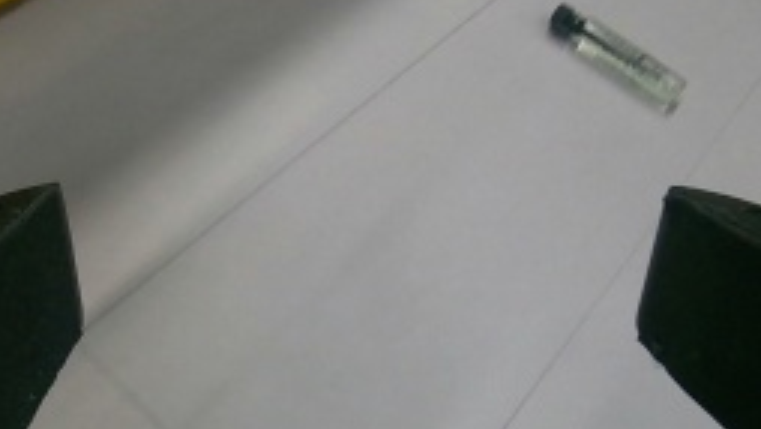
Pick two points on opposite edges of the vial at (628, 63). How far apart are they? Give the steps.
Physical size ≈ 5.2 cm
Opposite edges: (556, 13), (679, 99)
Apparent size = √((679 − 556)² + (99 − 13)²) = 150 px
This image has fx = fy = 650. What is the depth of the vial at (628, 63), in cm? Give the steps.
Distance = focal length × physical size ÷ apparent size = 650 × 5.2 ÷ 150 = 22.5 cm
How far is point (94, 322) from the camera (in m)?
0.162
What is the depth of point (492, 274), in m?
0.181
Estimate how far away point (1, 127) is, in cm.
19.0
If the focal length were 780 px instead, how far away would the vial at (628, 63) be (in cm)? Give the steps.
Distance = focal length × physical size ÷ apparent size = 780 × 5.2 ÷ 150 = 27.0 cm
